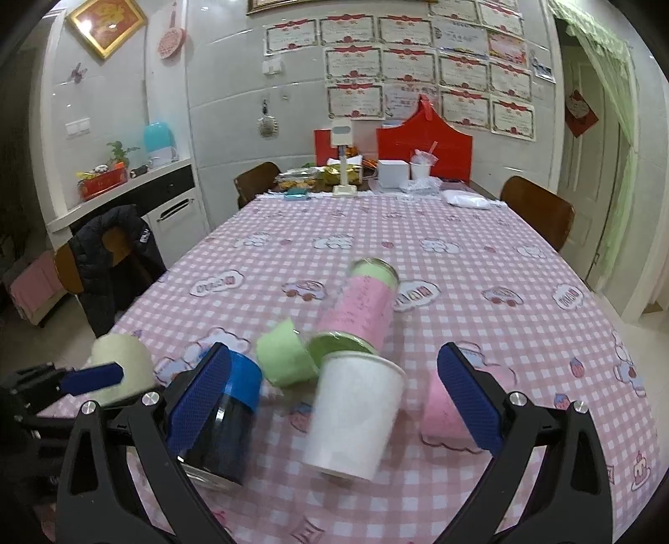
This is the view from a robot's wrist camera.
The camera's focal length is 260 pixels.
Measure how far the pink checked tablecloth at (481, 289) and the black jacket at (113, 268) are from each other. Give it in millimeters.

About 1158 mm.

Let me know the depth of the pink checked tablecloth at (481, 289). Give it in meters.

About 0.345 m.

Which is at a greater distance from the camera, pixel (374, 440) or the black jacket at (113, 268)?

The black jacket at (113, 268).

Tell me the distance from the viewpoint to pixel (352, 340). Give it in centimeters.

About 20.2 cm.

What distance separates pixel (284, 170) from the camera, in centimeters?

About 126.5 cm.

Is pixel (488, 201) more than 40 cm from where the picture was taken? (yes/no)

Yes.

